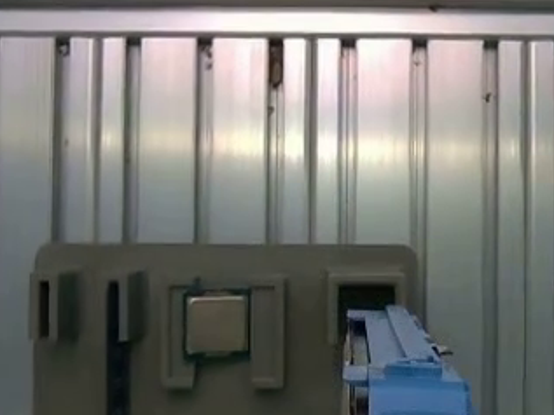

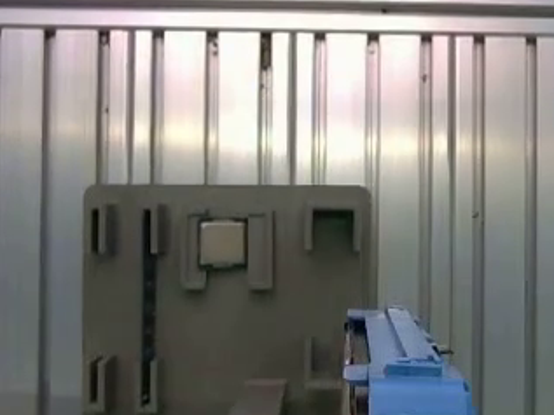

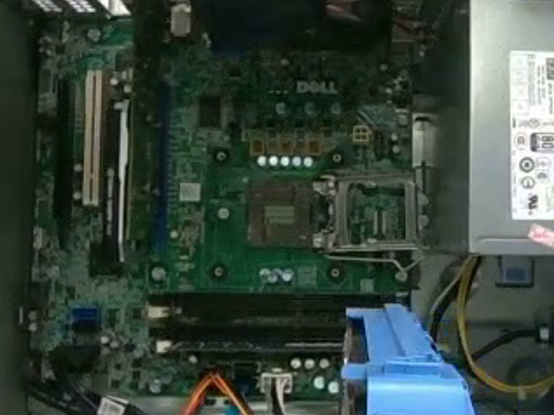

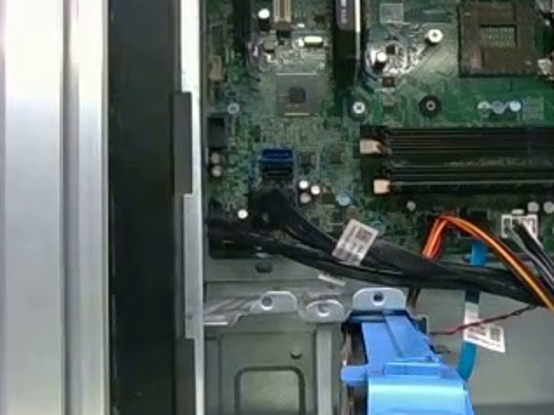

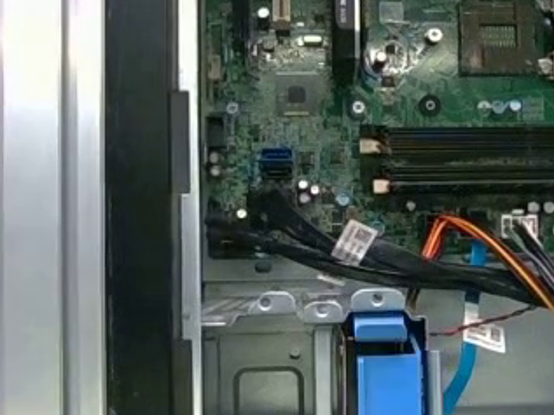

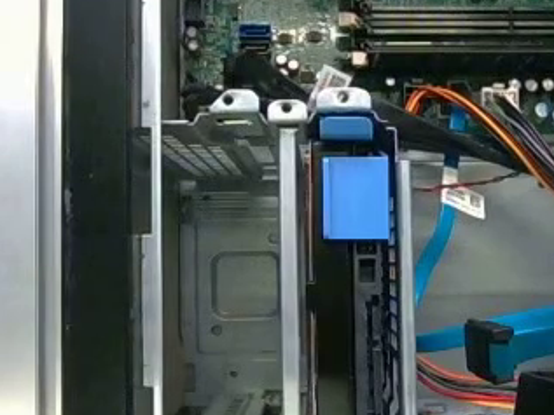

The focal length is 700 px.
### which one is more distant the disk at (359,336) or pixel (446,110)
pixel (446,110)

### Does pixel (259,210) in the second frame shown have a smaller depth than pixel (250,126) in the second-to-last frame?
No.

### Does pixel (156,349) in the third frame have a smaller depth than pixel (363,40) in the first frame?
No.

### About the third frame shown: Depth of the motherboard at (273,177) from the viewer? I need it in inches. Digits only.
17.9

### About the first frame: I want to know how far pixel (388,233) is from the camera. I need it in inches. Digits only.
14.8

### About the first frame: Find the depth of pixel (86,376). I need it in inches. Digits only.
15.2

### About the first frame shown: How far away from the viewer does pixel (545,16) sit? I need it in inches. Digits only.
14.7

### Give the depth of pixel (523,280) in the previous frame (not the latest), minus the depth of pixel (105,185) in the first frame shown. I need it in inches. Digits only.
-3.6

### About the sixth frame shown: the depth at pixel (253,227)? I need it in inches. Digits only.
14.7

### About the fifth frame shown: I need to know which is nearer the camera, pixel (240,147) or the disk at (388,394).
disk at (388,394)

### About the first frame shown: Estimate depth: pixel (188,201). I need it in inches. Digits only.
15.4

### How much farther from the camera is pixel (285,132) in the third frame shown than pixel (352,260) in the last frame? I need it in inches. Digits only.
9.3

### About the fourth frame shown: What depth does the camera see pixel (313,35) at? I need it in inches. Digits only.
14.7

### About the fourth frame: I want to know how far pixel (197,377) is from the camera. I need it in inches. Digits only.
8.5

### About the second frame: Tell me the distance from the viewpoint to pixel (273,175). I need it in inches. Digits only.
20.3

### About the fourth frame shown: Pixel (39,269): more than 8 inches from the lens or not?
Yes.

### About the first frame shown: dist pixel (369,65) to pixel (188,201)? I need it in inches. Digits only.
5.0

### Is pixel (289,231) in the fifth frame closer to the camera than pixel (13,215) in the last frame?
Yes.

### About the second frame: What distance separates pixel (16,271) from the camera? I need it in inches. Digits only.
20.8

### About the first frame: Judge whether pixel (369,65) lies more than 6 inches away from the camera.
Yes.

